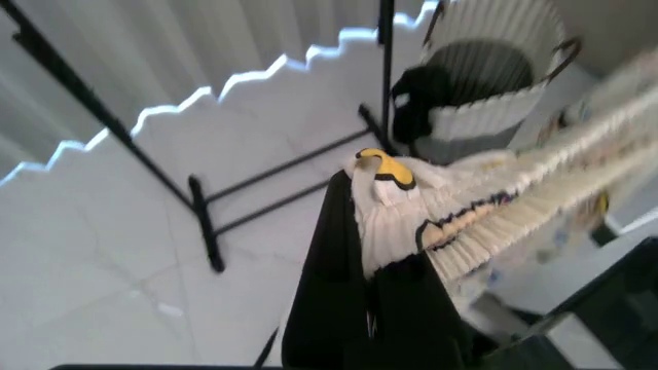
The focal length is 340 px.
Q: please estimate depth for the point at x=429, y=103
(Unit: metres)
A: 0.8 metres
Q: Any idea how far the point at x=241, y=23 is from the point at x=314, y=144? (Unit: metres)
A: 0.6 metres
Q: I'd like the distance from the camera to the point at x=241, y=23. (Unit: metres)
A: 1.3 metres
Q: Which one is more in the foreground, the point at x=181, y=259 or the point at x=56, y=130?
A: The point at x=181, y=259
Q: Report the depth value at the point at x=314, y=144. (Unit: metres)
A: 1.3 metres
